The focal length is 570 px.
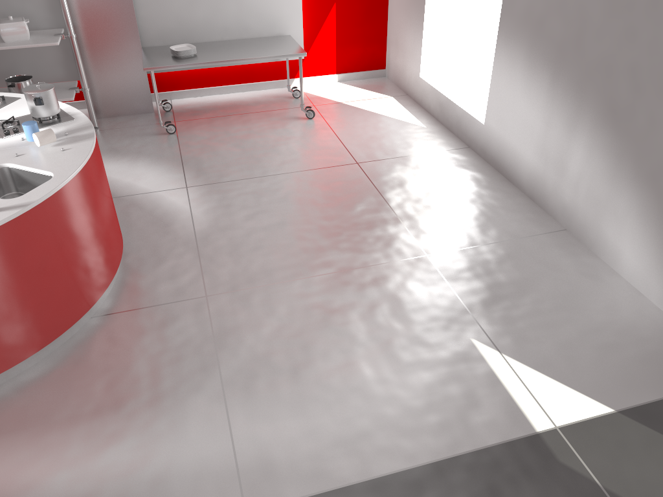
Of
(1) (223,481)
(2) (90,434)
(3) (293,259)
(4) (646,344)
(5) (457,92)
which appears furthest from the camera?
(5) (457,92)

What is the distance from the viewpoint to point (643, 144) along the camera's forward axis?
3.36 m

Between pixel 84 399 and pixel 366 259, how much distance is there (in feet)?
6.30

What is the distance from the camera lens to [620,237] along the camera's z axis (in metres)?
3.67

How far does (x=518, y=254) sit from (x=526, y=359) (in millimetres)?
1011

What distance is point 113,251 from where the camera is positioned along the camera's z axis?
3619mm

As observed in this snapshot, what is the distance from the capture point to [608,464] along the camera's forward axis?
2.58m

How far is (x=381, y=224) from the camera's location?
427cm

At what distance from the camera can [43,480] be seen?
2.55m

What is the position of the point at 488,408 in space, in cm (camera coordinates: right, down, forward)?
(78, 79, 285)

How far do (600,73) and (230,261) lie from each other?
2674 millimetres

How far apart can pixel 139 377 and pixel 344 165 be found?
2734 millimetres

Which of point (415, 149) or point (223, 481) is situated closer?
point (223, 481)

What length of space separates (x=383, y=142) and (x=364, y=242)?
5.75 feet

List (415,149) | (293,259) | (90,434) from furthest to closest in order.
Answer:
(415,149) → (293,259) → (90,434)

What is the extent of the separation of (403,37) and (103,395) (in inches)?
199

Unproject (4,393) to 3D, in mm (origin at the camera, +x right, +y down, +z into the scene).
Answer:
(-1684, 750, 2961)

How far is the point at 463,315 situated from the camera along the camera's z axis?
3423mm

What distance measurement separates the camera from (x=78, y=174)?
313 centimetres

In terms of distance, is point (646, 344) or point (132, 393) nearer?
point (132, 393)

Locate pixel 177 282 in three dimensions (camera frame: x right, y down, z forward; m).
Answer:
(-1.00, 0.22, 3.72)

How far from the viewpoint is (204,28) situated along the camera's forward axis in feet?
19.5

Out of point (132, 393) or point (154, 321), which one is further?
point (154, 321)
